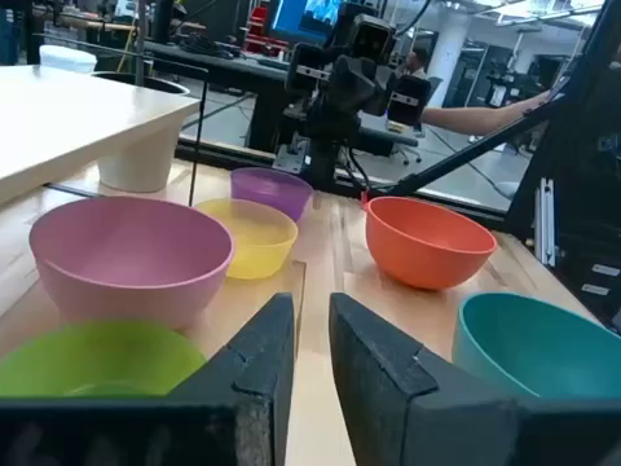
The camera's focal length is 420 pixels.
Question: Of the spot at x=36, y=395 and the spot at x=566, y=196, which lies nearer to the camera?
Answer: The spot at x=36, y=395

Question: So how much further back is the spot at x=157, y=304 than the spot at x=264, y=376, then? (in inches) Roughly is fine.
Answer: Roughly 8 inches

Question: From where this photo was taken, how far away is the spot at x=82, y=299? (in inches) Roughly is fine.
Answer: Roughly 10 inches

